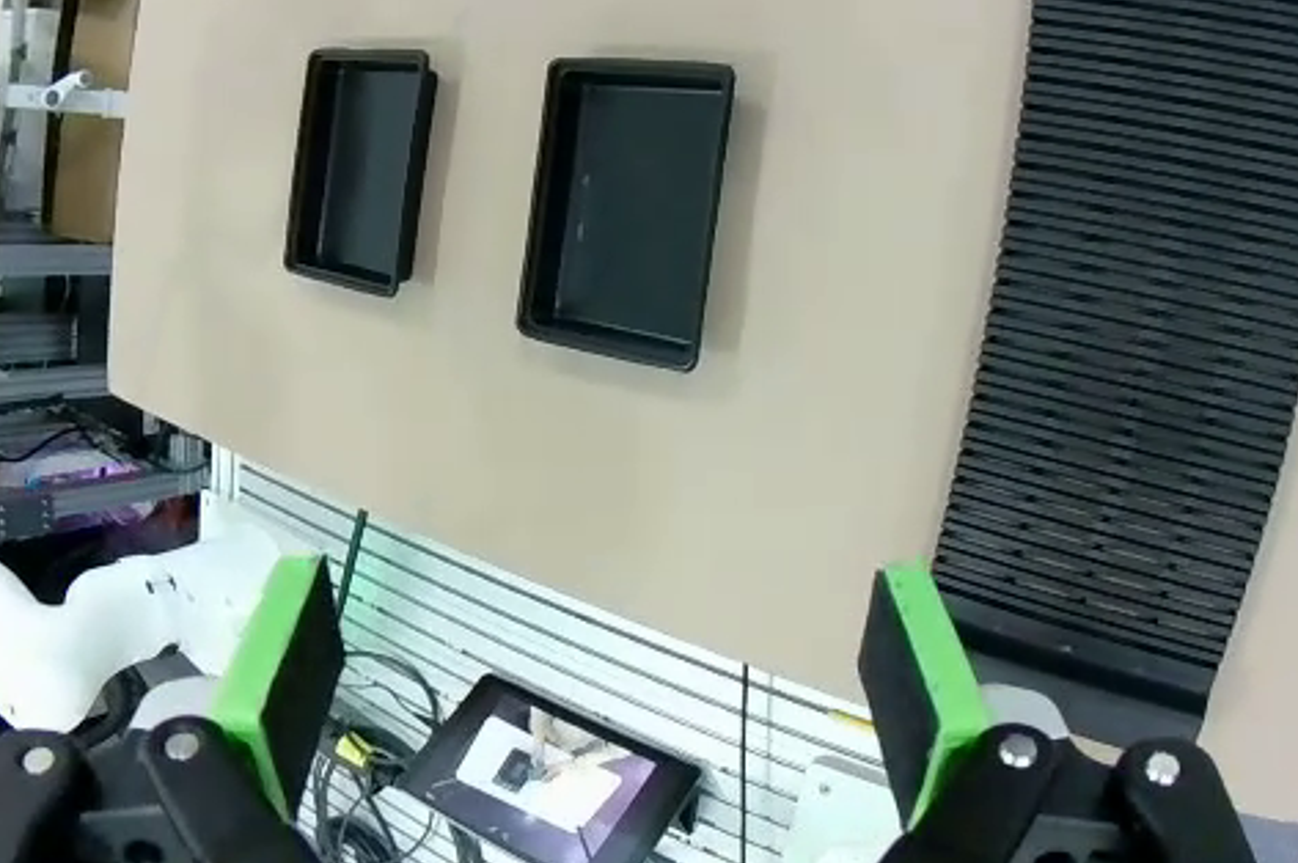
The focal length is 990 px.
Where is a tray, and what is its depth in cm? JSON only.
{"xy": [631, 149], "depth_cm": 65.0}
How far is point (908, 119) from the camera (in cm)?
54.2
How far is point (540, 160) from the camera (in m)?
0.660
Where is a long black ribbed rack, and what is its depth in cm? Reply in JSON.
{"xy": [1181, 105], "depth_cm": 43.6}
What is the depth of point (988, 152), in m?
0.516
